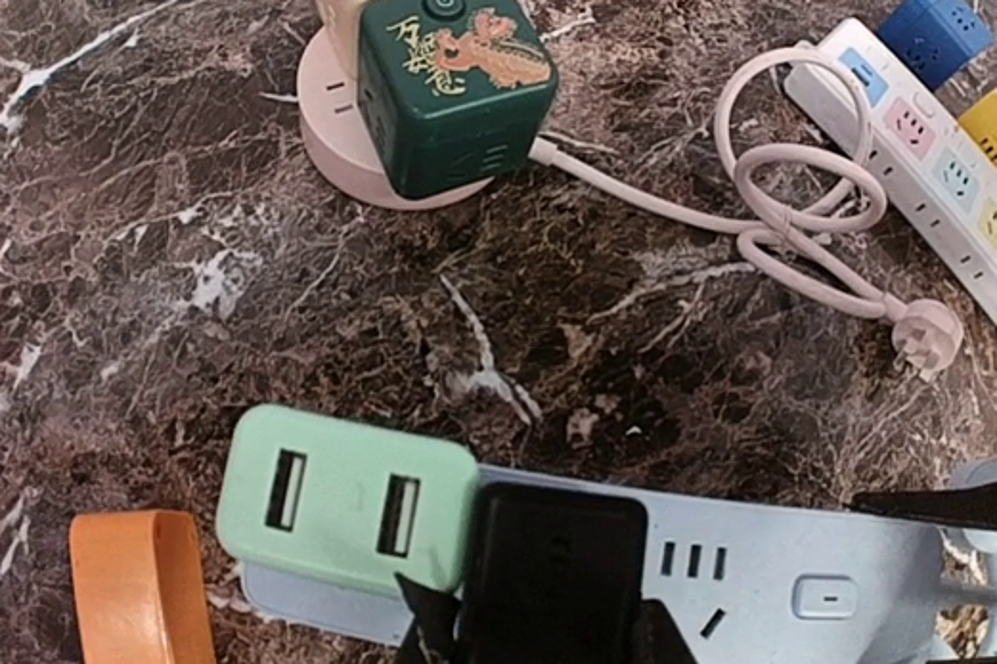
Suppose the plug near x=333, y=502 doesn't move. Would the blue socket cube near x=936, y=33 have to travel farther from the camera or closer to the camera to reach it?
Closer.
The plug near x=333, y=502 doesn't move. Which way, right or left, does the blue socket cube near x=936, y=33 need to travel in the image to reach it?
Left.
Where is the plug near x=333, y=502 vertically in the frame compared to the blue socket cube near x=936, y=33, up or down?
Down.
